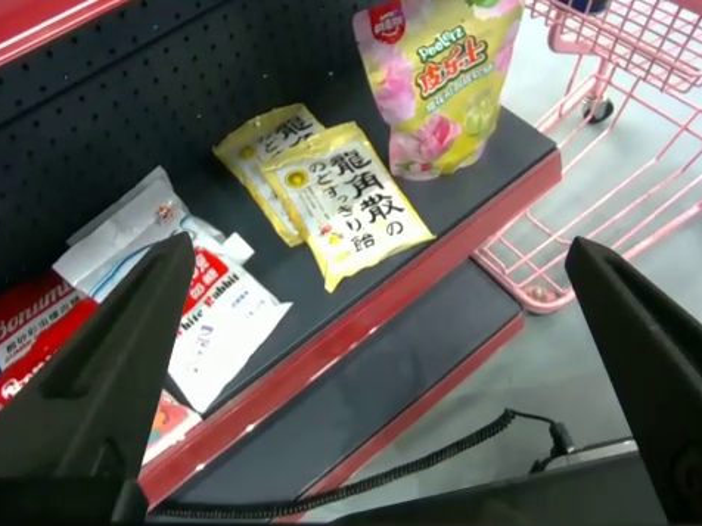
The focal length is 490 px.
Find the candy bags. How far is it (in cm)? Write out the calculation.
Location: (347, 199)
Edge pixels: (295, 226), (389, 174)
Apparent span = √((389 − 295)² + (226 − 174)²) = 107 px
Real span ≈ 12.4 cm
Distance = focal length × real span / apparent span = 490 × 12.4 / 107 = 56.8 cm
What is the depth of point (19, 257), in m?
0.548
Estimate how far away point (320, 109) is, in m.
0.625
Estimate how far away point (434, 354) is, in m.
0.876
